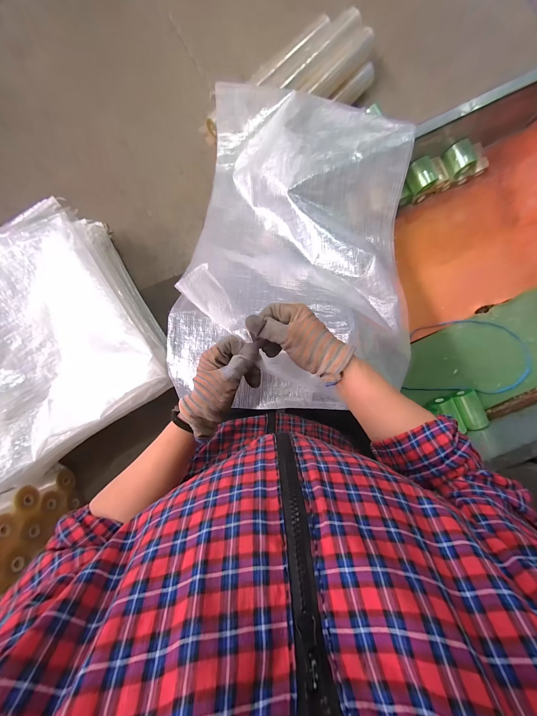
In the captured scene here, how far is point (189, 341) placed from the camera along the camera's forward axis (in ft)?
1.50

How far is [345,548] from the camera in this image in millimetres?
155

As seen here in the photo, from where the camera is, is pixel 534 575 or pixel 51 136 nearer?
pixel 534 575

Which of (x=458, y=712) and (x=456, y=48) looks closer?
(x=458, y=712)

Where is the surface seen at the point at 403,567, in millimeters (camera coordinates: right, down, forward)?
(77, 120, 148)

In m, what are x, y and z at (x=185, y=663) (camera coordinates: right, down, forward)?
(-0.039, 0.144, 0.121)

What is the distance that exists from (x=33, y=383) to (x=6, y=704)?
2.047 ft

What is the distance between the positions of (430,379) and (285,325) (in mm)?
704

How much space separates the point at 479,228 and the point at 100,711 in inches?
42.46

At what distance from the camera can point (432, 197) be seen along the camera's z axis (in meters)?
0.79

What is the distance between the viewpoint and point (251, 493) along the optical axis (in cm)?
19.0

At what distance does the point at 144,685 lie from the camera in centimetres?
11.9

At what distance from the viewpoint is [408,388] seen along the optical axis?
811mm

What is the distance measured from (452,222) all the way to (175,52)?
1.03 meters

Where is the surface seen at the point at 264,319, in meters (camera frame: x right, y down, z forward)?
(-0.005, -0.046, 0.305)

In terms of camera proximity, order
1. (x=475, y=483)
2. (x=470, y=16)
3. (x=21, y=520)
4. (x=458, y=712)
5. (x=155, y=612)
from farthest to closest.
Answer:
(x=470, y=16), (x=21, y=520), (x=475, y=483), (x=155, y=612), (x=458, y=712)

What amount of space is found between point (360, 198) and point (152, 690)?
0.81m

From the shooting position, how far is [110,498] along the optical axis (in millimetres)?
287

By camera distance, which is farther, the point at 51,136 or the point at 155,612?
the point at 51,136

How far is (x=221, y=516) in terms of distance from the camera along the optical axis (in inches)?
7.02

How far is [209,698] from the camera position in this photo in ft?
0.37

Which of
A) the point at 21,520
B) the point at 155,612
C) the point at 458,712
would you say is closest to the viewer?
the point at 458,712

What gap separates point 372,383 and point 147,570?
25.5cm
